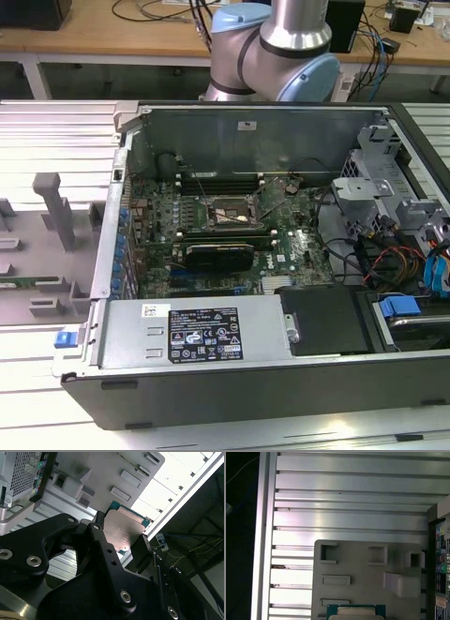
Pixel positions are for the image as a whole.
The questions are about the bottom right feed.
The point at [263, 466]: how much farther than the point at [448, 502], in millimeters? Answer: 115 millimetres
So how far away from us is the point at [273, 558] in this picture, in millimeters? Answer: 413 millimetres
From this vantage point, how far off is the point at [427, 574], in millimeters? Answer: 386 millimetres
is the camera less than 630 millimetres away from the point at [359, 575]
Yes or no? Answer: yes
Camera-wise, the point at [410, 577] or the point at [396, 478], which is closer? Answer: the point at [410, 577]
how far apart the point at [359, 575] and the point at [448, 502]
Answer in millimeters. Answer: 203 millimetres
